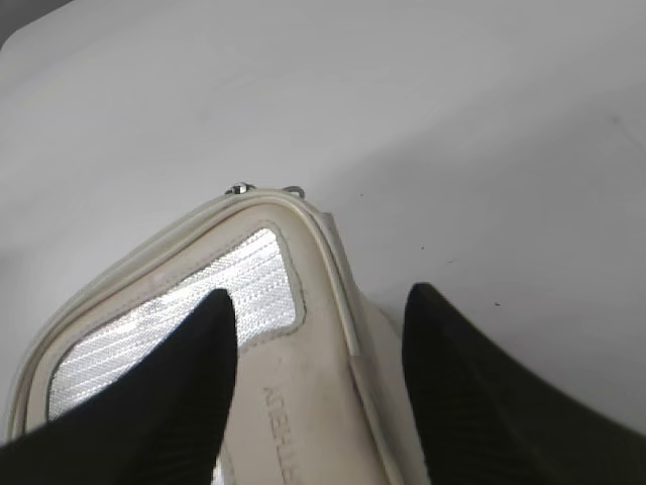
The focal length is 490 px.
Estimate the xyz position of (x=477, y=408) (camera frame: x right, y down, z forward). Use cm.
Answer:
(2.2, 2.7, 7.2)

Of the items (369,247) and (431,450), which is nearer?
(431,450)

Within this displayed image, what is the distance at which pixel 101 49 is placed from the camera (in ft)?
1.608

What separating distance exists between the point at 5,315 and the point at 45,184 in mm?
115

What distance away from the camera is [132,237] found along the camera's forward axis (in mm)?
346

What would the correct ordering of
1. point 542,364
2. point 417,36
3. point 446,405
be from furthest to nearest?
point 417,36, point 542,364, point 446,405

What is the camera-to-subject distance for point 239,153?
13.63 inches

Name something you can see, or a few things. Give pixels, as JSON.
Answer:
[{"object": "top panel", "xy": [304, 405]}]

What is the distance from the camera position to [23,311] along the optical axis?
350mm

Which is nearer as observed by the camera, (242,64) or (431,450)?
(431,450)

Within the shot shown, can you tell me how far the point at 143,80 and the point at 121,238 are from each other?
0.162 meters

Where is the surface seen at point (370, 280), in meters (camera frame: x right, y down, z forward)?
(0.024, 0.030, 0.263)

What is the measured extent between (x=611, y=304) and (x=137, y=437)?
0.206m

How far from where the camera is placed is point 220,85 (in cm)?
39.1

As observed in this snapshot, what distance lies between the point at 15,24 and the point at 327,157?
48.8cm

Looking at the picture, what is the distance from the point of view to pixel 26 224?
398 millimetres

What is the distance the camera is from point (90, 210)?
37.7 cm

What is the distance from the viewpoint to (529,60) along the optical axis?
0.953 ft
